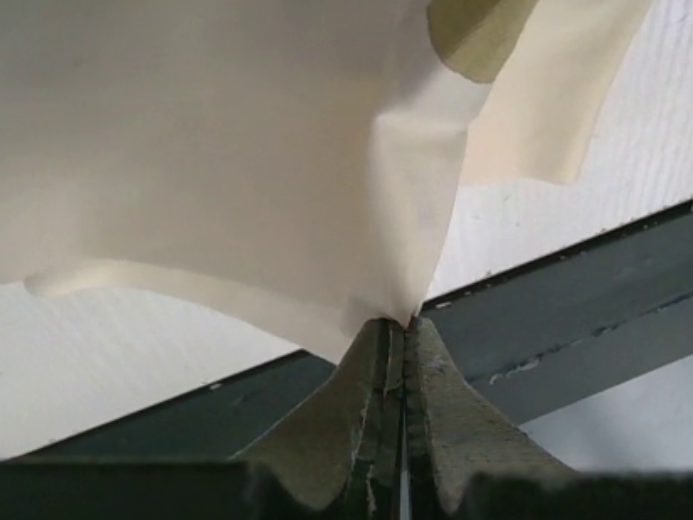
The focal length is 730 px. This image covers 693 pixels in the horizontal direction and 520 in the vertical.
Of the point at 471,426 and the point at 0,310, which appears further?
the point at 0,310

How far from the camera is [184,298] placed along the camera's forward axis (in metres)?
0.204

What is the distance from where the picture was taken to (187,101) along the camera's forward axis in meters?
0.164

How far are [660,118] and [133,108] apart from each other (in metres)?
0.153

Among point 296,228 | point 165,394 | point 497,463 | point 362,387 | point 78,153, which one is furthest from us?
point 165,394

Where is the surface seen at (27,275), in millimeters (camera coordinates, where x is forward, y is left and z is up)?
(182, 76, -3)

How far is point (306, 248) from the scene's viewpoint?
0.631 feet

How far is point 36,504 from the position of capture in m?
0.033

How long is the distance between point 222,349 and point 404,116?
0.358ft

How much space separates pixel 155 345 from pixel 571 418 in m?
0.247

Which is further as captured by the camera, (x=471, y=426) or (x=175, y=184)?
(x=175, y=184)

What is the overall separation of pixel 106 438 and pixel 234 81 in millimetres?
145

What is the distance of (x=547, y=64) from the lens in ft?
0.593

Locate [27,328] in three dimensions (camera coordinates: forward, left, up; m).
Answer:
(0.201, 0.084, -0.018)

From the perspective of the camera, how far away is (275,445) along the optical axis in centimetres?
8.3

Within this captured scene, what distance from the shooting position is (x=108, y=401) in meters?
0.237

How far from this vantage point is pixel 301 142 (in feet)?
0.573

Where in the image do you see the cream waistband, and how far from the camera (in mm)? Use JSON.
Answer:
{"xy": [179, 118], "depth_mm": 166}
